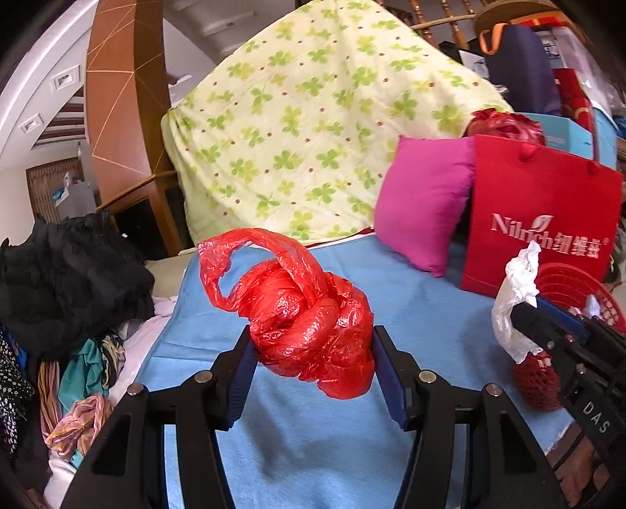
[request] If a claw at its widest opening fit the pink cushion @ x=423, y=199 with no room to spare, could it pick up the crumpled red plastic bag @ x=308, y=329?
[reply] yes
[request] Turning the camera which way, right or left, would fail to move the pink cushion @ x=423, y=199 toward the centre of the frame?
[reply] left
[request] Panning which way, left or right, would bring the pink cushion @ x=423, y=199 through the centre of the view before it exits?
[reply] right
